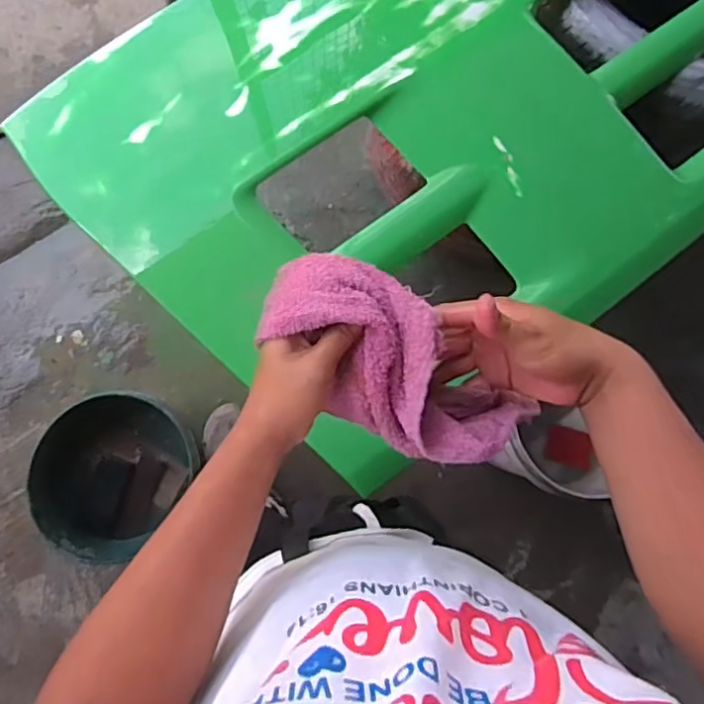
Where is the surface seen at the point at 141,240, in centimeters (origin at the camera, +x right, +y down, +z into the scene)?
(-40.1, -21.4, 107.2)

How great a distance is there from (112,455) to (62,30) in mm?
1097

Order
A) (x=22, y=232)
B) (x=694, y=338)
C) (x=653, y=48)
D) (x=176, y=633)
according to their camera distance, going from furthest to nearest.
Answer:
(x=694, y=338) > (x=22, y=232) > (x=653, y=48) > (x=176, y=633)

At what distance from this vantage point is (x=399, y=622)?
0.383 meters

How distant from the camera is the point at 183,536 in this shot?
0.418 m

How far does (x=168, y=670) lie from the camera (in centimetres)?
40.5

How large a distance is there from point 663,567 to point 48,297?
1314 millimetres

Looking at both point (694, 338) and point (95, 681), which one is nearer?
point (95, 681)

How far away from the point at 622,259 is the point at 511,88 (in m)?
0.275

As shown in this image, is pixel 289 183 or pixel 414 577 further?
pixel 289 183

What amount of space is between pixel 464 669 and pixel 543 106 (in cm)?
68.4

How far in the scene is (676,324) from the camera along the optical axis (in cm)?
170.5

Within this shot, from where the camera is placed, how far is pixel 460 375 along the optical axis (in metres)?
0.534

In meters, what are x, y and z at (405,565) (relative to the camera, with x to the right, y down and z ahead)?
(0.034, 0.146, 0.457)

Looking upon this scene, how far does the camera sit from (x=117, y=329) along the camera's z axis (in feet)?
4.529

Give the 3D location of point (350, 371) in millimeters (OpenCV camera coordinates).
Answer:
(-4, 11, 458)

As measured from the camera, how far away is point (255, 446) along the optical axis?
438 millimetres

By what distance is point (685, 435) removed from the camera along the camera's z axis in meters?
0.469

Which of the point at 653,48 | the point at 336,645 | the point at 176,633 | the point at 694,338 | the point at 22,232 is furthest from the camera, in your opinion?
the point at 694,338

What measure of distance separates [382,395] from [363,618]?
144 millimetres

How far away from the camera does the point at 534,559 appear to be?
153.6cm

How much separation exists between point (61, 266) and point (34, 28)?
2.134 ft
